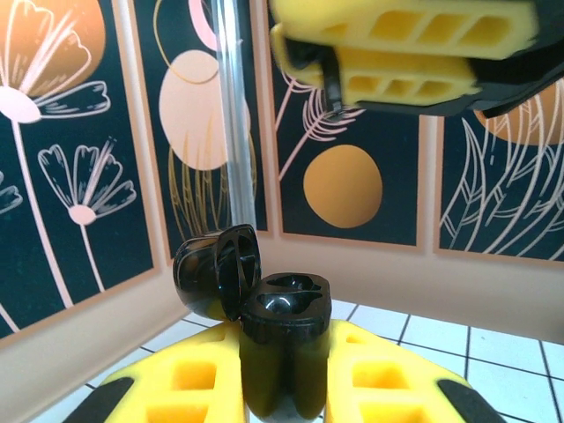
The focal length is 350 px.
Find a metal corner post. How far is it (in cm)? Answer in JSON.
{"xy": [226, 24], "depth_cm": 76.1}
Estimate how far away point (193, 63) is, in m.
0.720
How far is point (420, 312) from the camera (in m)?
0.716
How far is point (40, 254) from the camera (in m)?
0.490
